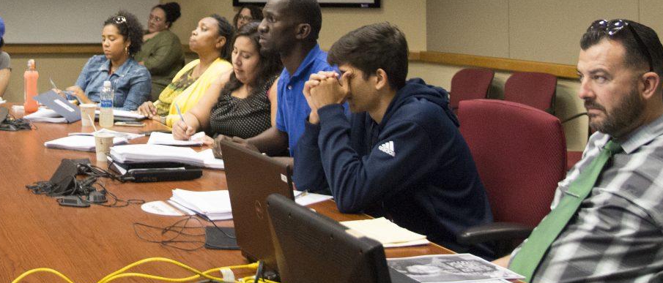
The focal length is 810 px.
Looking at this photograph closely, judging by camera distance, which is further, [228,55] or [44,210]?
[228,55]

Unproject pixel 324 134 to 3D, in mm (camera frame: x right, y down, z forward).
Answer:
(-19, -19, 2365)

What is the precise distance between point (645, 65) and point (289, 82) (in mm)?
1758

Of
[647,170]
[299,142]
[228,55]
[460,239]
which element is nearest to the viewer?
[647,170]

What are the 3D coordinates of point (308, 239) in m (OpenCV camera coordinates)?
(-0.03, 0.12, 1.04)

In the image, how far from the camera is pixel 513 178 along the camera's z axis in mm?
2382

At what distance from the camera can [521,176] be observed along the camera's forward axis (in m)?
2.36

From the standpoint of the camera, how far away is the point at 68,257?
5.71ft

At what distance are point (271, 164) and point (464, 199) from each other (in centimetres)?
95

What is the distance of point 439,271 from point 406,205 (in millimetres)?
693

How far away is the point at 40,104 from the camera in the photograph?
14.4 feet

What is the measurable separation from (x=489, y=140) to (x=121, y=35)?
3.04 meters

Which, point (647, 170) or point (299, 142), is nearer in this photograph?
point (647, 170)

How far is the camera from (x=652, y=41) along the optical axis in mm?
1729

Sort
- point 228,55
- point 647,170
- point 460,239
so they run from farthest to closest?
point 228,55 → point 460,239 → point 647,170

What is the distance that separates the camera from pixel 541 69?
5.98 meters

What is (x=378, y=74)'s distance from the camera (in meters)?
2.36

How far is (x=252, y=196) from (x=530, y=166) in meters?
0.99

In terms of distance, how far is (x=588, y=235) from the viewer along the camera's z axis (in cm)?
176

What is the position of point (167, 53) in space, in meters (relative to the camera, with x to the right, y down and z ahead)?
(-1.38, -0.74, 6.80)

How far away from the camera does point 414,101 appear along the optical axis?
2.29 m

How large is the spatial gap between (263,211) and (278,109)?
1851mm

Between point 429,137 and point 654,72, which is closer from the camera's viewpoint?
point 654,72
